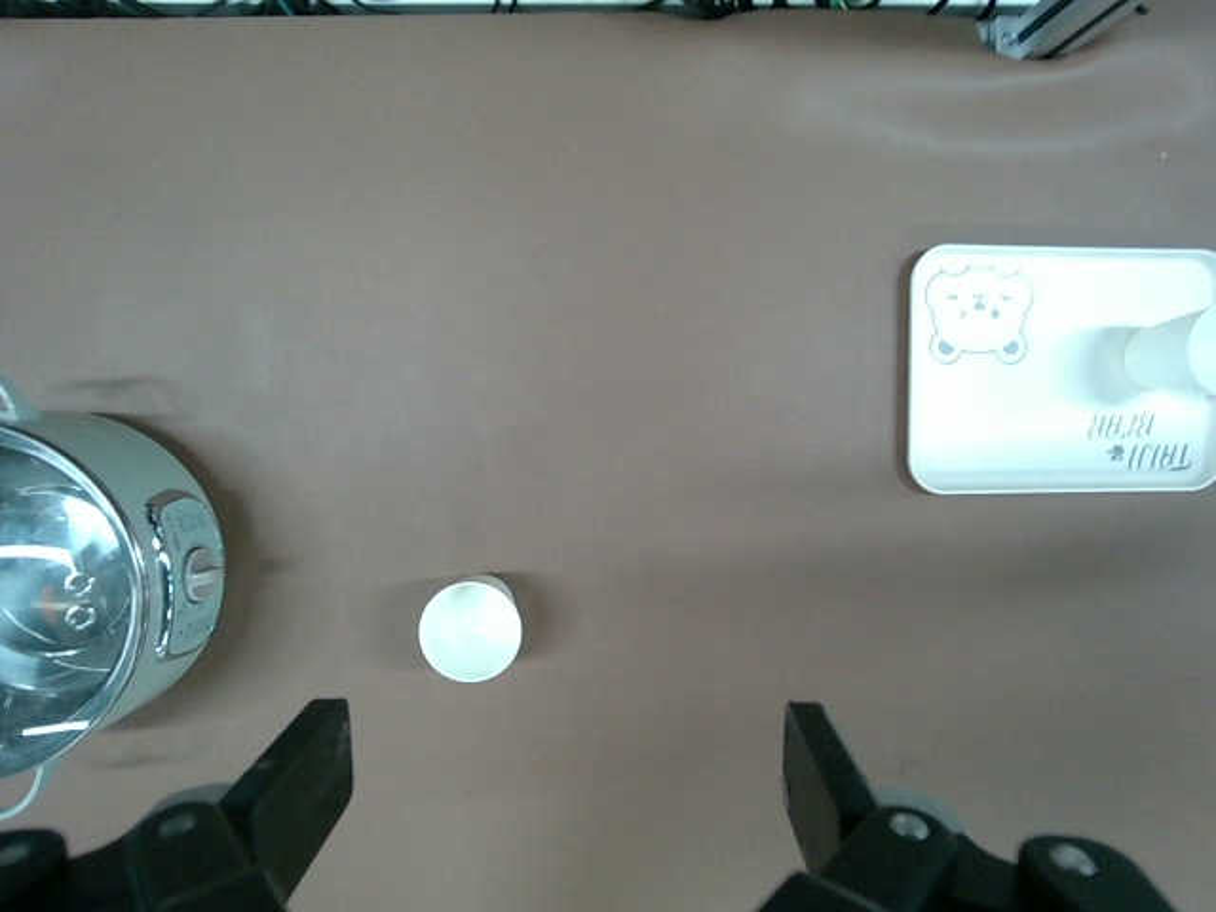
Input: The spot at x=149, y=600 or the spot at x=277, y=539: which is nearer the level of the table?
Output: The spot at x=277, y=539
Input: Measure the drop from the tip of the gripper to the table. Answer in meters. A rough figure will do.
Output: 0.48 meters
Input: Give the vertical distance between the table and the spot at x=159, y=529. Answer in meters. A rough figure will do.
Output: 0.11 meters
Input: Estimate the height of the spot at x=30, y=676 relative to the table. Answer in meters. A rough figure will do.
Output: 0.08 meters
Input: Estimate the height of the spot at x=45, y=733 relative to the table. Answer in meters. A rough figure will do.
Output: 0.12 meters
